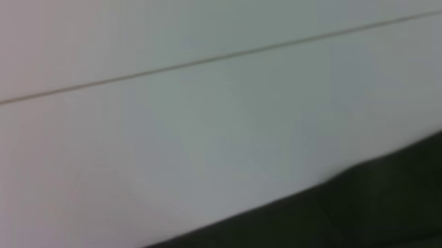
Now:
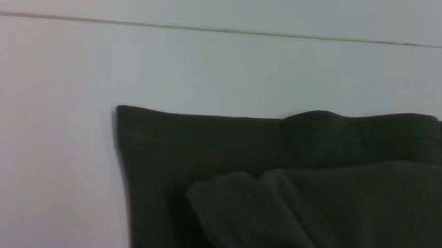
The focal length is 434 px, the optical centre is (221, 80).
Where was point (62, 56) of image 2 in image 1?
[35, 141]
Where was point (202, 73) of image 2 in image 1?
[186, 119]
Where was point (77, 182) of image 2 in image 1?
out of view
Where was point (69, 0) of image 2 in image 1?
[35, 79]
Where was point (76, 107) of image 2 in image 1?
[55, 193]
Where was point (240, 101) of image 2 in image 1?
[232, 138]
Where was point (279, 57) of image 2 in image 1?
[268, 79]
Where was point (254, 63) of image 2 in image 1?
[242, 93]
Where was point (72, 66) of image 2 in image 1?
[47, 148]
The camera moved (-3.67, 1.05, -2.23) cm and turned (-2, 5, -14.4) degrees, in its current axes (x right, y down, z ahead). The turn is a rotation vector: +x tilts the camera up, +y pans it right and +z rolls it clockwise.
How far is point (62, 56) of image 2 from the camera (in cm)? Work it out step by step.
Same point in image 1: (35, 141)
Lens distortion: small
Without the rotation = (35, 141) rotated by (2, -5, 14.4) degrees = (-19, 73)
Shift in x = -19 - 62 = -81 px
Pixels from centre = -19 - 221 = -240 px
Depth = (focal length × move right - pixels from centre × move ahead) / shift = (434 × (-3.67) - (-240) × (-2.23)) / (-81) = (-1592.78 - 535.2) / (-81) = -2127.98 / (-81) = 26.3 cm
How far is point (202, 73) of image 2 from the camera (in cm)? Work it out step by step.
Same point in image 1: (186, 119)
Lens distortion: small
Without the rotation = (186, 119) rotated by (2, -5, 14.4) degrees = (141, 90)
Shift in x = 141 - 202 = -61 px
Pixels from centre = 141 - 221 = -80 px
Depth = (focal length × move right - pixels from centre × move ahead) / shift = (434 × (-3.67) - (-80) × (-2.23)) / (-61) = (-1592.78 - 178.4) / (-61) = -1771.18 / (-61) = 29.0 cm
